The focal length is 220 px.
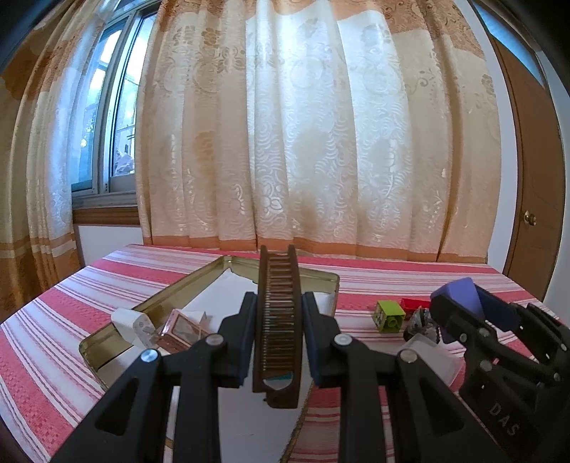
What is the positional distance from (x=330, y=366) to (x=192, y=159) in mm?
511

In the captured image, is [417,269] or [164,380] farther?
[417,269]

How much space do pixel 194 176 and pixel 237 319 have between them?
0.47m

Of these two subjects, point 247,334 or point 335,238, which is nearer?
point 247,334

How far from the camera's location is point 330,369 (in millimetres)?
69

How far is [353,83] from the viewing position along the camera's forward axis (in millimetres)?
396

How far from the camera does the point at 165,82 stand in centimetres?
38.1

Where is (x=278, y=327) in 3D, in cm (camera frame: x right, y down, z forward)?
(-0.1, 4.2, 10.4)

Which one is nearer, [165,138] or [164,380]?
[164,380]

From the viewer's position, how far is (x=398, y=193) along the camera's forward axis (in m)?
0.46

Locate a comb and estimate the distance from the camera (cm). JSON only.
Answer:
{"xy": [278, 328], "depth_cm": 10.4}

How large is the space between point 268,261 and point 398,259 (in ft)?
1.64

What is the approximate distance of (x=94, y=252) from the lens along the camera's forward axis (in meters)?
0.63

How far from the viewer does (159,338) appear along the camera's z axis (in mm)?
148

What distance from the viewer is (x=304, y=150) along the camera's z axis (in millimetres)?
470

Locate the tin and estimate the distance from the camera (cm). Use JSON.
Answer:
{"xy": [118, 342], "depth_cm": 16.6}

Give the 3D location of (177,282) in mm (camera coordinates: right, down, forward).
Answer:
(-135, 51, 262)

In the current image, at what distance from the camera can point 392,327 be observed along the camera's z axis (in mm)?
250

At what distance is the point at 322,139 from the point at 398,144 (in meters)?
0.18
